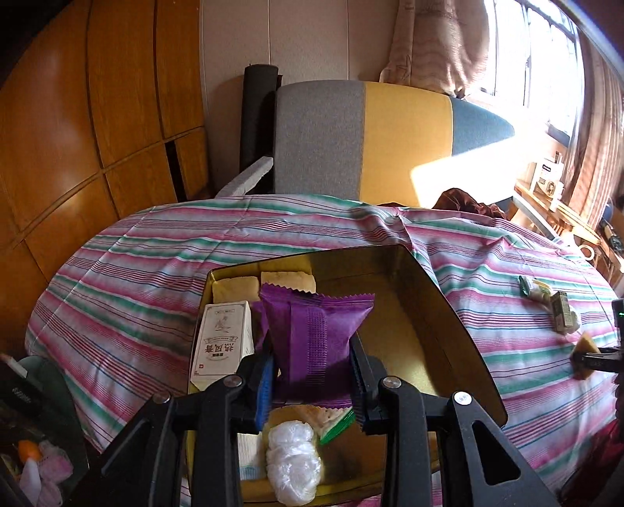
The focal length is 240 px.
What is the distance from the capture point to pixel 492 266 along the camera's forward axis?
1.213 ft

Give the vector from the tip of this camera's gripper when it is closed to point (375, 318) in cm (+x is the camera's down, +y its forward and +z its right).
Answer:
(2.4, 16.8, 8.4)

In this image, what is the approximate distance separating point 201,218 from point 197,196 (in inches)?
30.93

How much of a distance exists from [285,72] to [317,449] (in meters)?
1.37

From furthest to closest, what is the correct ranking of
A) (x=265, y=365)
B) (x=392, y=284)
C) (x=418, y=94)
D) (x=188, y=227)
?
(x=418, y=94) > (x=188, y=227) > (x=392, y=284) > (x=265, y=365)

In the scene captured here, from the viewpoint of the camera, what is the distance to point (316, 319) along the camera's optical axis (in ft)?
0.32

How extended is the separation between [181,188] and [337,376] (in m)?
1.23

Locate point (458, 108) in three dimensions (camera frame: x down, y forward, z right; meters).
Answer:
(-0.704, 0.692, 0.633)

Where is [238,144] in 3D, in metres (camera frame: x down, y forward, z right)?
(-0.730, 1.182, -0.408)

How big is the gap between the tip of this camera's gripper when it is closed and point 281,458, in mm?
110

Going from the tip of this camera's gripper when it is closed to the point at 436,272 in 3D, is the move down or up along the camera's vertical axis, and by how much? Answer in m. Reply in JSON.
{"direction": "up", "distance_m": 0.037}

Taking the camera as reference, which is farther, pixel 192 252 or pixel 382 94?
pixel 382 94

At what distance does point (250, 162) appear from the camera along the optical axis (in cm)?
103.7

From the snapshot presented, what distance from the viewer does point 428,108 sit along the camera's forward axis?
72.5 cm

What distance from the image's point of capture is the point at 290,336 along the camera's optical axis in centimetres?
9.5

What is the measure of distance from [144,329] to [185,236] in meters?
0.25

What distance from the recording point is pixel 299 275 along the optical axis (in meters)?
0.32

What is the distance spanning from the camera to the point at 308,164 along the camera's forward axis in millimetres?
938

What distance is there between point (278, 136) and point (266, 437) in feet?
3.41

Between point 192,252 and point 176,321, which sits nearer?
point 176,321

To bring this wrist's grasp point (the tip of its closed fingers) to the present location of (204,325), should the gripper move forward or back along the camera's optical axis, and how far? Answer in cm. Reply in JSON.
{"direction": "forward", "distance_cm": 10.2}

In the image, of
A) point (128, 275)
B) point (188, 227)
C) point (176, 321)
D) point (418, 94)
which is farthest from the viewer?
point (418, 94)

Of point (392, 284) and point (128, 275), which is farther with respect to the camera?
point (128, 275)

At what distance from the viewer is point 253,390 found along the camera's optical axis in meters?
0.07

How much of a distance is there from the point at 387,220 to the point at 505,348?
0.34 meters

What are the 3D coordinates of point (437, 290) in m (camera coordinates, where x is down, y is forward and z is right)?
(0.020, 0.257, 0.151)

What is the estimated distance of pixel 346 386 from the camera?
0.310 ft
